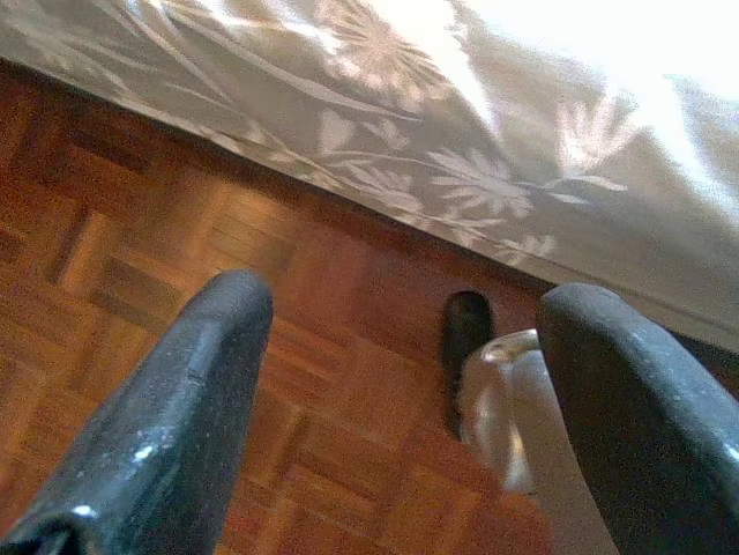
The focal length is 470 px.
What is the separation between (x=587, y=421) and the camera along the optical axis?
3.25 inches

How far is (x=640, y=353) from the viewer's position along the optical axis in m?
0.07

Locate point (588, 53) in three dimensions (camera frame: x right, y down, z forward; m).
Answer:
(0.108, -0.110, 0.230)

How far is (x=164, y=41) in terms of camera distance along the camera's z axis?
0.962 ft

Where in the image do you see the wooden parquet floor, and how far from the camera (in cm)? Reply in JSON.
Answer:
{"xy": [137, 289], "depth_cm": 71.6}

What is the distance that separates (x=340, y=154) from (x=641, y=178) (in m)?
0.20

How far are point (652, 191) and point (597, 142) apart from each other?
0.04 meters

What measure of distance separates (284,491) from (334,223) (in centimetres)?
41.1

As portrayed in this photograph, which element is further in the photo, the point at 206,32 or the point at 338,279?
the point at 338,279

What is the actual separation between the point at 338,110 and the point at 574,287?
0.23m

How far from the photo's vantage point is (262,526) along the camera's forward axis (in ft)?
2.30

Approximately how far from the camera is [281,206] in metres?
0.70

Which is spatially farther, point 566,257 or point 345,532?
point 345,532

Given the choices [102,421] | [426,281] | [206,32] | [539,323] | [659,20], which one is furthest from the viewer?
[426,281]

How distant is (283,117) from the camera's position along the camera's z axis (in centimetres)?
32.1

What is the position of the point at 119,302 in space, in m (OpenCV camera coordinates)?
(-0.390, 0.042, 0.719)

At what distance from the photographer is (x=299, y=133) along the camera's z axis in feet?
1.11

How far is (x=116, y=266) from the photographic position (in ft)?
2.37
